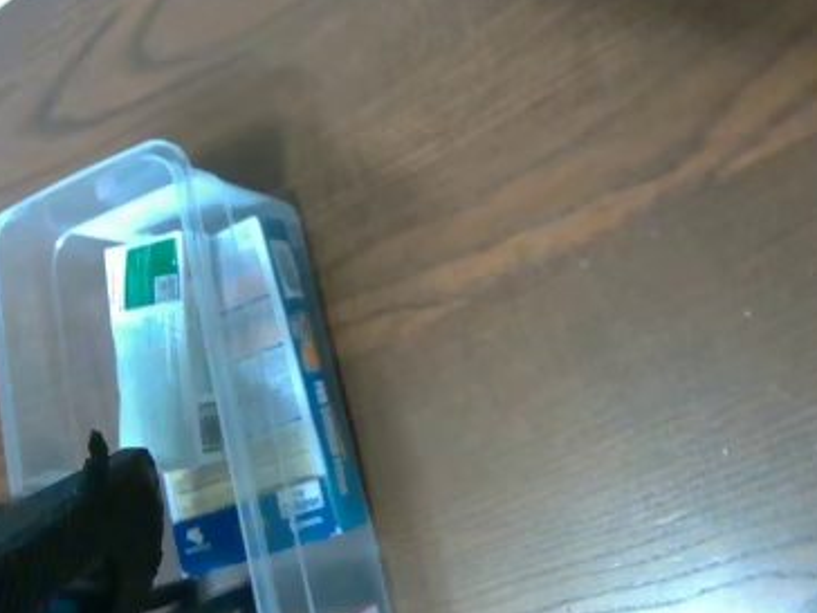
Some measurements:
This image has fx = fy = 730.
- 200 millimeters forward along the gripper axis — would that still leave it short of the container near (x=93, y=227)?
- yes
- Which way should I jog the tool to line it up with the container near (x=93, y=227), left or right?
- left
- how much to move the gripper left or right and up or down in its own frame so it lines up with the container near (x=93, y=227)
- left: 230 millimeters, down: 81 millimeters
